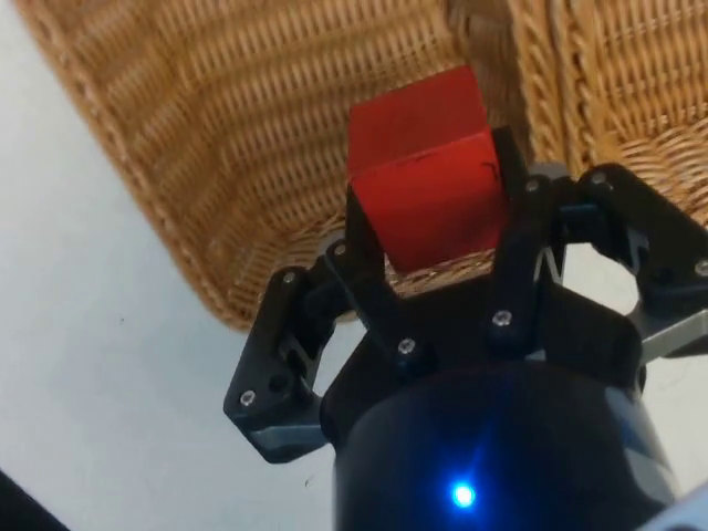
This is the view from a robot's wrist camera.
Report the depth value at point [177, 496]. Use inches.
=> Close to 23.1 inches.
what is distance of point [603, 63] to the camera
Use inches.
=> Depth: 13.2 inches.
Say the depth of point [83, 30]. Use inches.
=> It's about 11.3 inches away.
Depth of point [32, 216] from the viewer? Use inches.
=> The camera is 15.8 inches from point [32, 216].
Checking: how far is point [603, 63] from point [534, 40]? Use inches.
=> About 3.0 inches apart.
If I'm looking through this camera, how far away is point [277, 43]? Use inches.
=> I'd say 13.0 inches.
